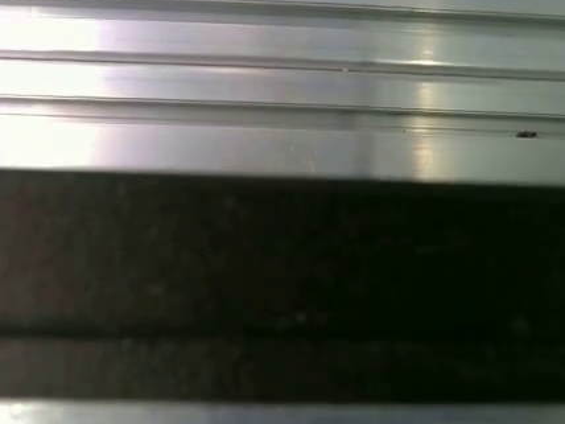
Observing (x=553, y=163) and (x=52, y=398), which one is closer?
(x=52, y=398)

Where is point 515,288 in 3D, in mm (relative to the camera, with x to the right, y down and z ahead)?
(95, 31, 217)

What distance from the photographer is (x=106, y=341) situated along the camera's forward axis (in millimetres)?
202

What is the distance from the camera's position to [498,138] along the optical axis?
218 mm

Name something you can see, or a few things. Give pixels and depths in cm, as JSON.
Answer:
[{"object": "slatted table", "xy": [264, 35], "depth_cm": 20.7}]

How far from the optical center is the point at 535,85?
0.22 meters

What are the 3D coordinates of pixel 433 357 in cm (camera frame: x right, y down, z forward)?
(6.0, 5.8, 21.3)

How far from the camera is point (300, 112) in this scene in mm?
211

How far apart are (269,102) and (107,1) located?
7.5cm

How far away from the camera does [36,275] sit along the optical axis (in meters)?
0.20

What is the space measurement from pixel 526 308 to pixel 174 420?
0.15 meters

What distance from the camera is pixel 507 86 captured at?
218 millimetres

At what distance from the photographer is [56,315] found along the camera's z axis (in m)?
0.20

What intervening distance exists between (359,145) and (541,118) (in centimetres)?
7.8

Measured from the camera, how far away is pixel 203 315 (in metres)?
0.21

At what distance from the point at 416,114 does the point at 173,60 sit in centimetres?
10.0
